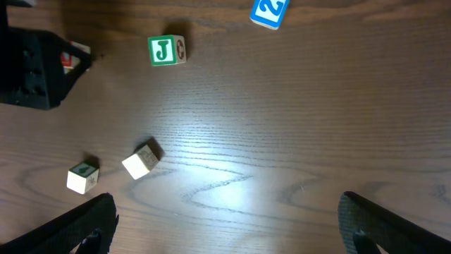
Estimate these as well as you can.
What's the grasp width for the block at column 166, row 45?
0.039 metres
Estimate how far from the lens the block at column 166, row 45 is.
0.238 metres
